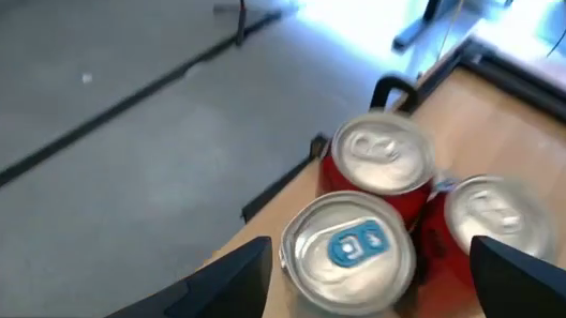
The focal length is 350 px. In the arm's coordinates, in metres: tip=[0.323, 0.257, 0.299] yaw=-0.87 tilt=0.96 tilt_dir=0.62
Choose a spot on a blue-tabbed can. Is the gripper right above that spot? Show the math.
Blue-tabbed can: at (348, 261)
Going straight down, the gripper lands at: (354, 281)
Offset right in the picture ≈ -0.002 m
Offset up in the picture ≈ 0.008 m
Picture right, in the arm's axes = (cos(yaw), sin(yaw)) = (cos(-0.87), sin(-0.87)) = (0.645, -0.764)
Picture up, in the arm's axes = (-sin(yaw), cos(yaw)) = (0.764, 0.645)
Move = offset right × picture right + offset up × picture up = -0.002 × (0.645, -0.764) + 0.008 × (0.764, 0.645) = (0.005, 0.007) m
Target = tip + move = (0.323, 0.257) + (0.005, 0.007) = (0.328, 0.264) m
Distance to move = √(0.005² + 0.007²) = 0.009 m
Lined up (within 0.02 m)? 0.009 < 0.02, so yes
